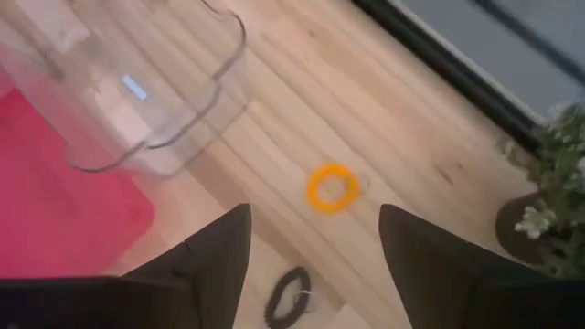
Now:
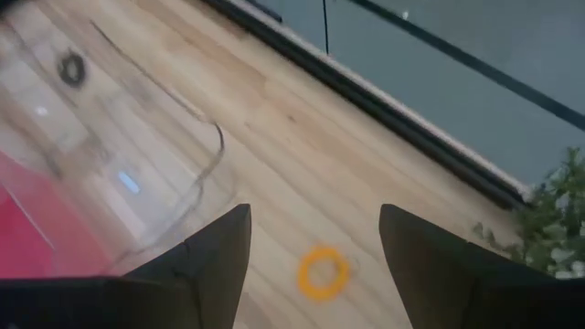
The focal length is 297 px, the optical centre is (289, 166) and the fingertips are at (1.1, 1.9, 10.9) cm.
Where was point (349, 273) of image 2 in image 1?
[358, 191]
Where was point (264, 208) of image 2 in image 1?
[276, 122]
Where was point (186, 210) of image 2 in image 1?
[195, 118]
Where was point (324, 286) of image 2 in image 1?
[332, 201]
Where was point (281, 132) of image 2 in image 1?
[300, 47]
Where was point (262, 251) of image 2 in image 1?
[271, 165]
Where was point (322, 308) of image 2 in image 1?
[329, 222]
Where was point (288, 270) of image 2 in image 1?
[297, 184]
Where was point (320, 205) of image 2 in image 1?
[334, 123]
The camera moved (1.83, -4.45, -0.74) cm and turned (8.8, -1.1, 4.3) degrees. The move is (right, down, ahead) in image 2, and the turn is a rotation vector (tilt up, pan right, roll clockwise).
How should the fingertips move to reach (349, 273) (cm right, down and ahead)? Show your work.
In image 1: (358, 191)
Lens distortion: small
With the camera's turn undone = (358, 191) rotated by (-8.8, 1.1, -4.3) degrees = (369, 232)
Shift in y = 232 - 273 = -41 px
Pixels from centre = 232 - 166 = 66 px
Depth = (focal length * move down - pixels from centre * move ahead) / shift = (297 * (-4.45) - 66 * (-0.74)) / (-41) = (-1321.65 - (-48.84)) / (-41) = -1272.81 / (-41) = 31.0 cm
Right of the camera = (x - centre x) * depth / focal length = (349 - 289) * 31.0 / 297 = 6.3 cm
Down from the camera = (y - centre y) * depth / focal length = (273 - 166) * 31.0 / 297 = 11.2 cm
From the fingertips = (right, down, depth) - fingertips = (6.3, 11.2, 31.0) - (1.1, 1.9, 10.9) = (5.2, 9.3, 20.1) cm
Between the fingers? no
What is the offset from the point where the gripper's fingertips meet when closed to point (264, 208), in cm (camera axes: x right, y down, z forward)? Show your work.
In image 1: (276, 122)
Lens distortion: small
With the camera's turn undone = (276, 122) rotated by (-8.8, 1.1, -4.3) degrees = (280, 169)
Shift in y = 169 - 208 = -39 px
Pixels from centre = 169 - 166 = 3 px
Depth = (focal length * move down - pixels from centre * move ahead) / shift = (297 * (-4.45) - 3 * (-0.74)) / (-39) = (-1321.65 - (-2.22)) / (-39) = -1319.43 / (-39) = 33.8 cm
Right of the camera = (x - centre x) * depth / focal length = (264 - 289) * 33.8 / 297 = -2.8 cm
Down from the camera = (y - centre y) * depth / focal length = (208 - 166) * 33.8 / 297 = 4.8 cm
From the fingertips = (right, down, depth) - fingertips = (-2.8, 4.8, 33.8) - (1.1, 1.9, 10.9) = (-3.9, 2.9, 22.9) cm
Between the fingers? no
